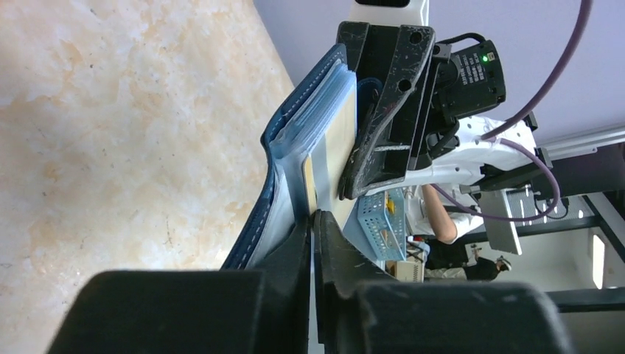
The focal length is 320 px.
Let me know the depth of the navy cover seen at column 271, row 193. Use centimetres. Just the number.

10.7

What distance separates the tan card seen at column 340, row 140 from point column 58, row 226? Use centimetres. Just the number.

23.7

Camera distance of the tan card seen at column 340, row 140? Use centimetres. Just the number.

14.7

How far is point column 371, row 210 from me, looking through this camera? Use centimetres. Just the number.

88.5

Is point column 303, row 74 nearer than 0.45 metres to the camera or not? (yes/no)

no

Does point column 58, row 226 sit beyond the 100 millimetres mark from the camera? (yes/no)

yes

